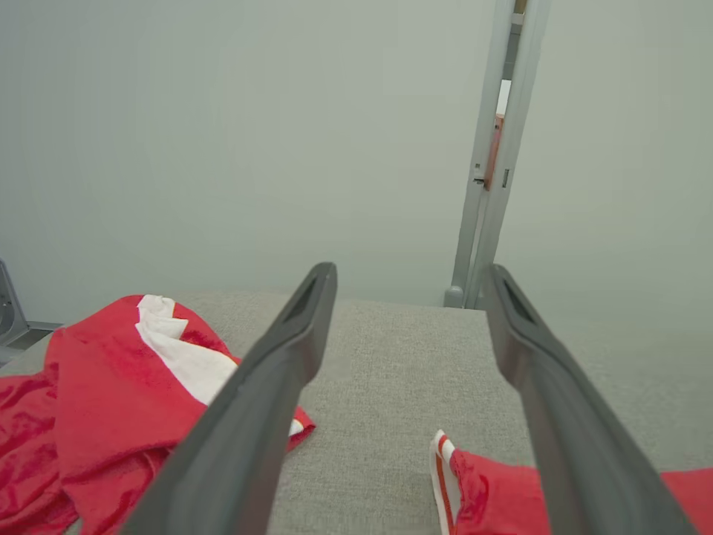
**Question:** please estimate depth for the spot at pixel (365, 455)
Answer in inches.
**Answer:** 10.4 inches

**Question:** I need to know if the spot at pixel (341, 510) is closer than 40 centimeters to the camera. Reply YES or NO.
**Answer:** YES

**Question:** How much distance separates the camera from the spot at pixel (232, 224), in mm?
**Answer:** 761 millimeters

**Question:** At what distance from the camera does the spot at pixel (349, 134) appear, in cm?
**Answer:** 66.2 centimeters

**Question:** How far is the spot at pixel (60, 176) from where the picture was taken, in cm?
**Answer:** 74.7 centimeters

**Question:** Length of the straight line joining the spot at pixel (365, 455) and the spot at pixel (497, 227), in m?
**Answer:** 0.563 meters

